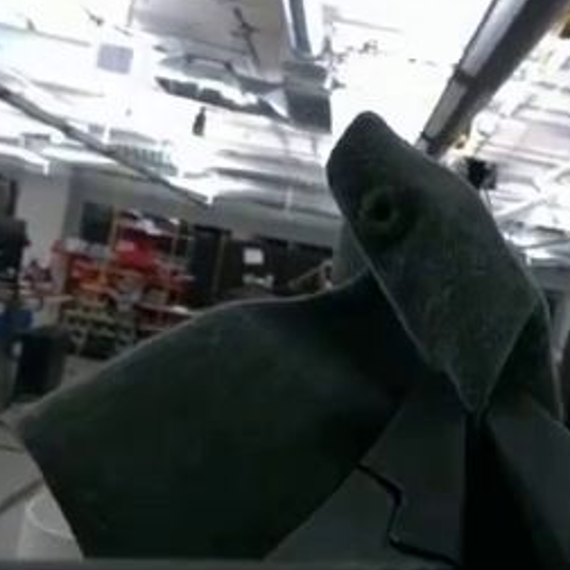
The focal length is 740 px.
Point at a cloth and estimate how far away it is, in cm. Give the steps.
Location: (193, 451)
Endpoints: (49, 490), (502, 243)
Apparent size = √((502 − 49)² + (490 − 243)²) = 516 px
Actual size ≈ 7.8 cm
Distance from the camera = focal length × actual size / apparent size = 740 × 7.8 / 516 = 11.2 cm
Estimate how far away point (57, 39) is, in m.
5.062
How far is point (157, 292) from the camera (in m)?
5.691
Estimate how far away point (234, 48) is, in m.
4.821
